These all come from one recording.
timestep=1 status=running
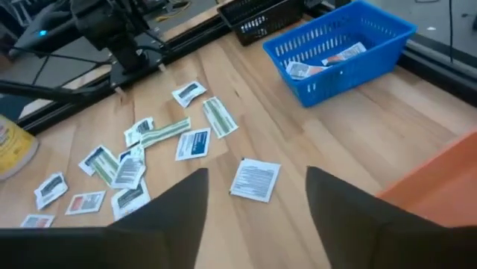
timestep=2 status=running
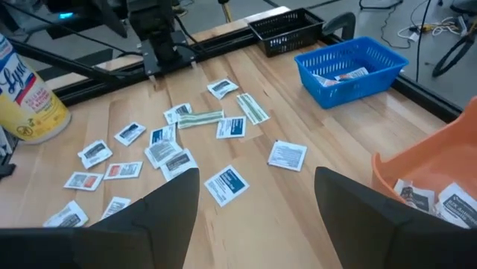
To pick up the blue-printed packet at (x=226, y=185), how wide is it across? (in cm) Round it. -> 5
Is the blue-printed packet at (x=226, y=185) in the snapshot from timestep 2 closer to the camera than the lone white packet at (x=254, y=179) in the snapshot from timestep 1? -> nope
